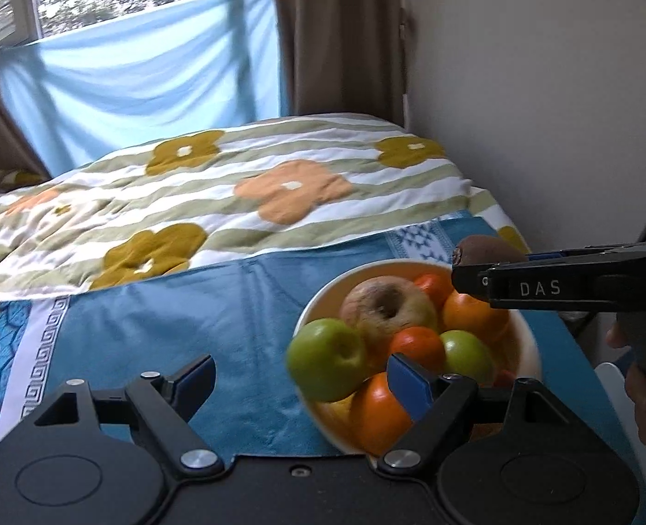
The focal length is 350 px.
> Judge whether the blue cloth @ [215, 313] lies more than 20 cm away from the camera. (yes/no)
Yes.
> How far off is the blue cloth @ [215, 313] from the brownish apple @ [383, 303]?
17.1 cm.
> Where along the depth axis is the white bowl @ [527, 336], counting from the camera?
25.3 cm.
> The brownish apple @ [383, 303] or the small tangerine @ [418, 347], which one's closer?
The small tangerine.
> does the camera sit more than 73 cm from point [215, 0]
(yes/no)
Yes.
